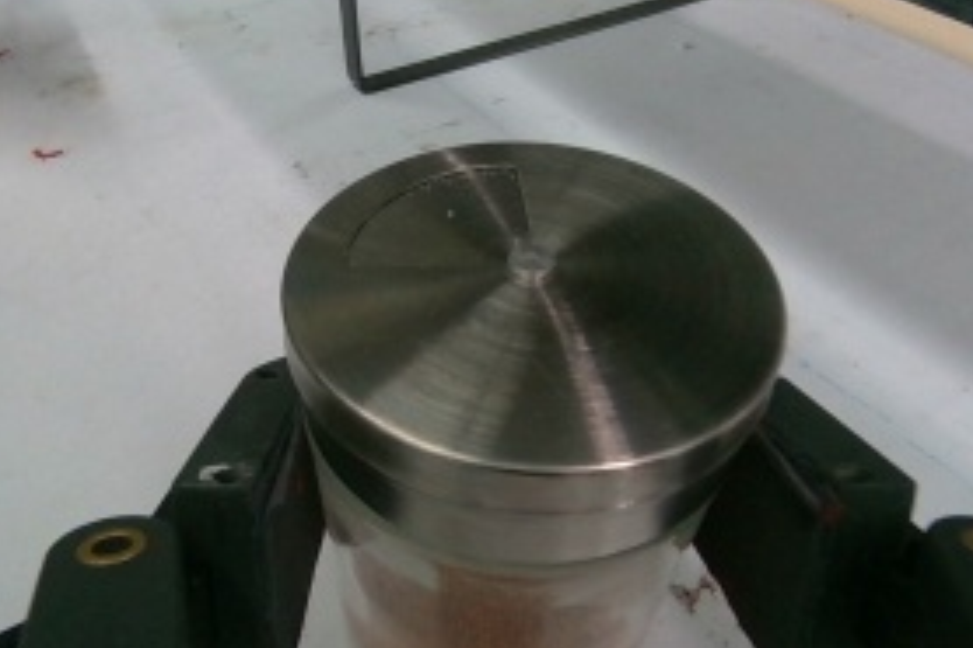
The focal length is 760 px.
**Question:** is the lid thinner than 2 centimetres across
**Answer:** no

